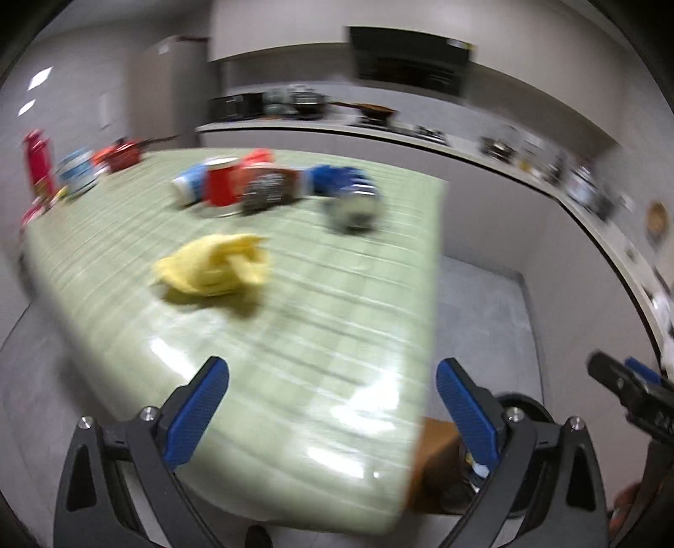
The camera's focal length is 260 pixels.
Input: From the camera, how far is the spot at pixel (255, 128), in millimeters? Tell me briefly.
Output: Looking through the camera, the spot at pixel (255, 128) is about 1636mm away.
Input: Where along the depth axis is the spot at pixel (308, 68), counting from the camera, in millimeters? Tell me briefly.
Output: From the viewpoint of this photo, the spot at pixel (308, 68) is 1600mm away.
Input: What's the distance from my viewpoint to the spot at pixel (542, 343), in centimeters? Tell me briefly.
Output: The spot at pixel (542, 343) appears at a camera distance of 110.7cm.
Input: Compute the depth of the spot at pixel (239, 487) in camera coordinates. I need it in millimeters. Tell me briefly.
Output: Along the camera's viewing axis, the spot at pixel (239, 487) is 112mm out.
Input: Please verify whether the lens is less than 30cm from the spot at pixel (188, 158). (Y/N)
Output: N
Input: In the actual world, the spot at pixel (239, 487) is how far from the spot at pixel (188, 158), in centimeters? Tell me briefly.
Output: Going straight from the spot at pixel (239, 487) to the spot at pixel (188, 158) covers 82.2cm.
